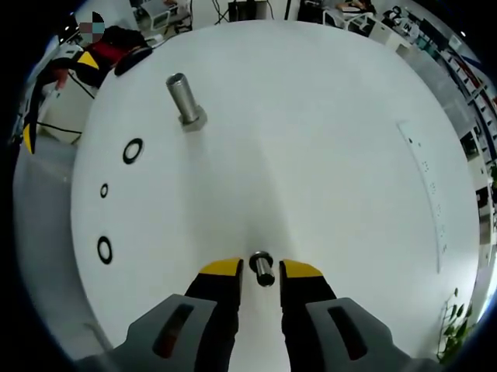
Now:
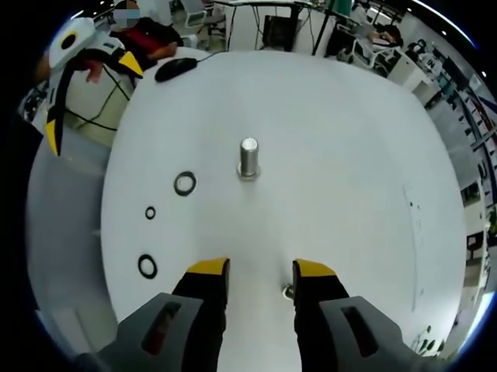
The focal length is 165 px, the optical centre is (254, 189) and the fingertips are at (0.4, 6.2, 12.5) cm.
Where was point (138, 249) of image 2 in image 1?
[97, 234]
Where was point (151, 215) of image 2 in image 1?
[105, 193]
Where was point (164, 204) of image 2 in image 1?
[115, 178]
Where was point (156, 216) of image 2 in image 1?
[109, 193]
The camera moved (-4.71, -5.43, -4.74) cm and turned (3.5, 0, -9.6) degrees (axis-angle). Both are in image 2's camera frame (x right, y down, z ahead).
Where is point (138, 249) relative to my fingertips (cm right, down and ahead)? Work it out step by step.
In image 1: (97, 234)
Lens distortion: too large to triangulate
Estimated depth ~ 17.6 cm
Right of the camera ~ -16.1 cm
Down from the camera ~ 8.4 cm
From the fingertips = (right, down, depth) - fingertips = (-16.1, 8.4, 17.6) - (0.4, 6.2, 12.5) = (-16.5, 2.2, 5.1) cm
Would the fingertips close on that exact spot? no
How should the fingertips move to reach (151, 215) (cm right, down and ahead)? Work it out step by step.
In image 1: (105, 193)
Lens distortion: too large to triangulate
Estimated depth ~ 19.3 cm
Right of the camera ~ -14.1 cm
Down from the camera ~ 3.6 cm
From the fingertips = (right, down, depth) - fingertips = (-14.1, 3.6, 19.3) - (0.4, 6.2, 12.5) = (-14.5, -2.6, 6.8) cm
Would the fingertips close on that exact spot? no
